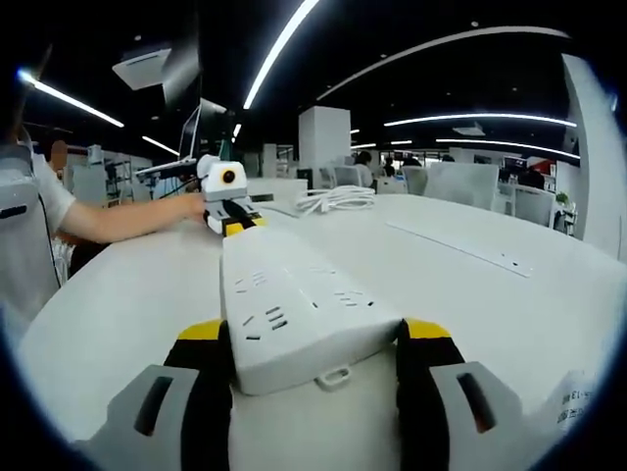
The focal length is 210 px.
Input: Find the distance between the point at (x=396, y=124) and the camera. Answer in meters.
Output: Around 4.733 meters.
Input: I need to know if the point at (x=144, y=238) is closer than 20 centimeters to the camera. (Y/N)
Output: N.
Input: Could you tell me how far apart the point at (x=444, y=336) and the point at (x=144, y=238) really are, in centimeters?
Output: Around 51.6 centimeters.
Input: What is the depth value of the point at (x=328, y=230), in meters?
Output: Around 0.364 meters.
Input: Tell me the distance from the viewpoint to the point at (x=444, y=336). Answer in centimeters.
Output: Around 7.6 centimeters.
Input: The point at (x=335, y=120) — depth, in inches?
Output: Around 182.2 inches.
